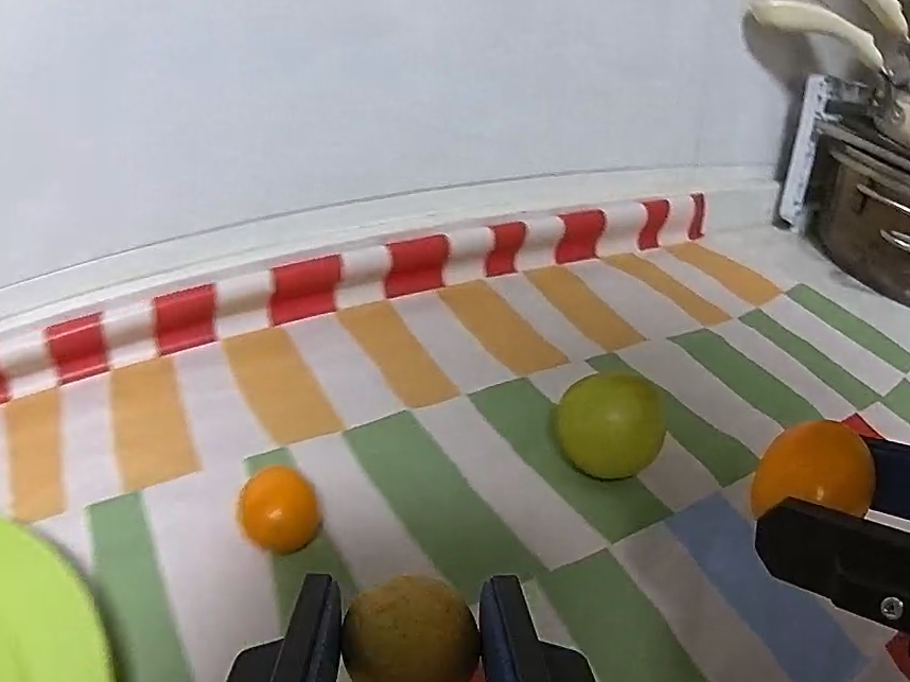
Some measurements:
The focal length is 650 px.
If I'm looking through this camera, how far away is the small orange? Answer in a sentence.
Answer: It's roughly 9.6 inches from the lens.
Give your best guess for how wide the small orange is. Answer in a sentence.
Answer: I'd estimate 1.3 inches.
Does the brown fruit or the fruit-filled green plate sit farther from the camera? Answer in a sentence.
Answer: The fruit-filled green plate is farther.
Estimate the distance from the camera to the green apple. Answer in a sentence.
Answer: It's roughly 10.6 inches from the lens.
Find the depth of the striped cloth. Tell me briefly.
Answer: 10.1 inches from the camera.
